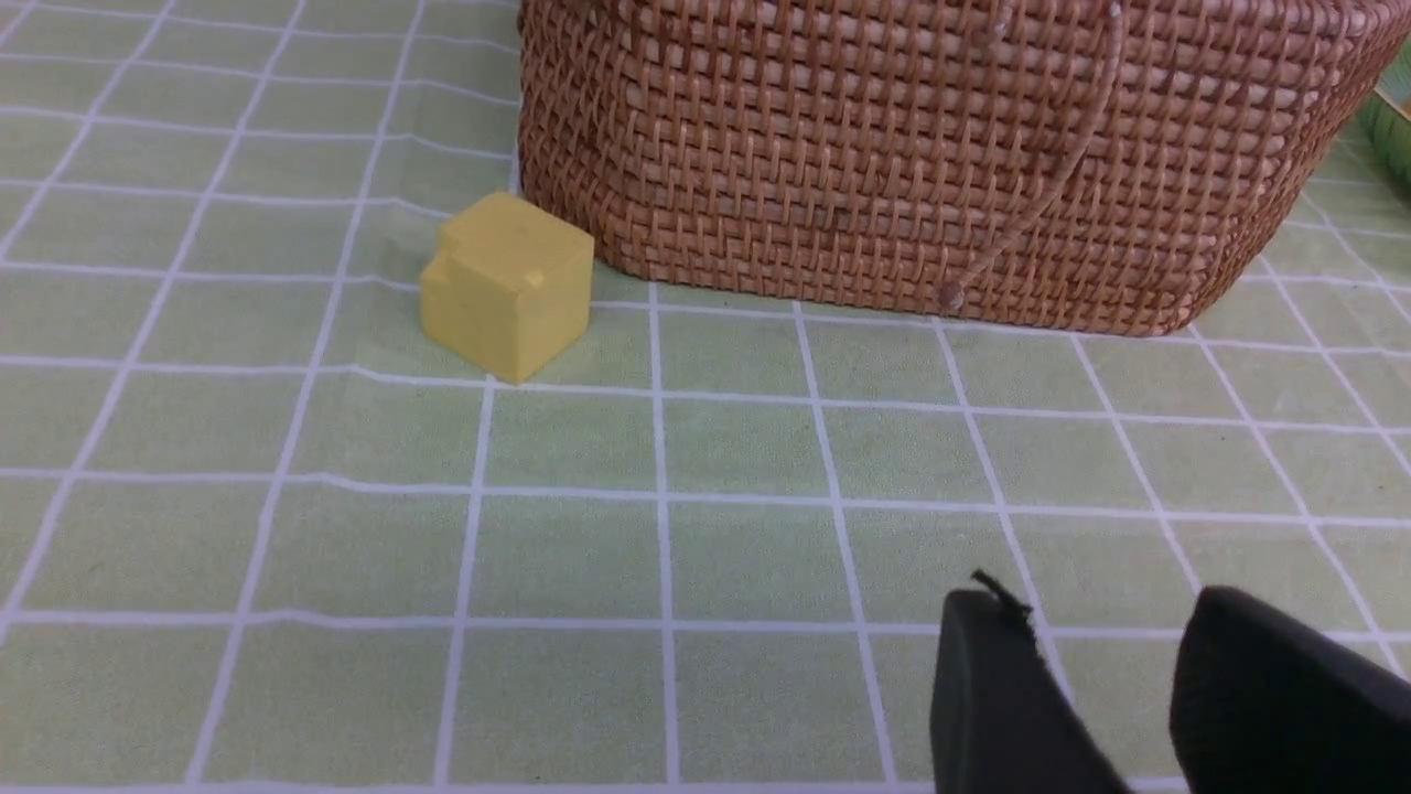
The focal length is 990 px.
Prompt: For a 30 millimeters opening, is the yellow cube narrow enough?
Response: nope

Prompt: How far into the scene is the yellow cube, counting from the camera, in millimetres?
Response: 264 millimeters

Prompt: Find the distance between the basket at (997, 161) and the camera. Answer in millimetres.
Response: 293 millimeters

